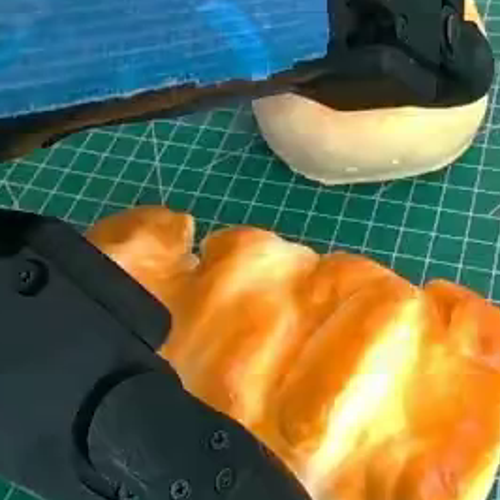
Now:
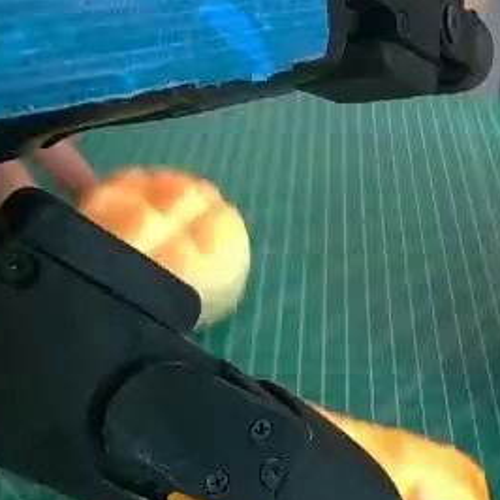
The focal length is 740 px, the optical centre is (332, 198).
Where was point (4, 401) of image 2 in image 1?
on the gripper
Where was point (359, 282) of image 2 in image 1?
out of view
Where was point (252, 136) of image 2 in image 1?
out of view
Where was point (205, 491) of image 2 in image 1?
on the gripper
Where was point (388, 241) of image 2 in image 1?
out of view
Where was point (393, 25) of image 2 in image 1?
on the gripper
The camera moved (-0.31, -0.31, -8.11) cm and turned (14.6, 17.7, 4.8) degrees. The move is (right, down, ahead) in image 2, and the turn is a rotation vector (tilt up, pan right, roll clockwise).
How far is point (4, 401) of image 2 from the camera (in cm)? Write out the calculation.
Match in image 1: it moves with the camera, so can't triangulate
Estimated depth ≈ 7.8 cm
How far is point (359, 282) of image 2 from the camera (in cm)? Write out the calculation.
Match in image 1: out of view, so can't triangulate
Estimated depth ≈ 33.9 cm
